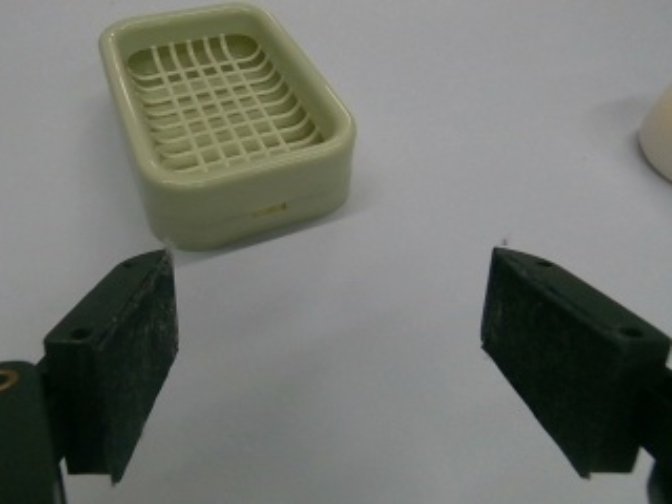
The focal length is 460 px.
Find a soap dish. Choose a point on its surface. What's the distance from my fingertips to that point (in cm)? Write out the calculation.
Where the fingertips would meet: at (322, 282), depth ≈ 11.4 cm
Soap dish: at (238, 122), depth ≈ 20.5 cm
Forward = object depth - fingertip depth = 20.5 - 11.4 = 9.1 cm
Right of the fingertips ≈ -3.0 cm
Down from the fingertips ≈ -6.6 cm
Straight-line distance = √(forward² + right² + down²) = √(9.1² + (-3.0)² + (-6.6)²) = 11.6 cm
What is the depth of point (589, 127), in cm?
23.2
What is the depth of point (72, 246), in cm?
17.5
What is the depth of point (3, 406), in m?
0.06
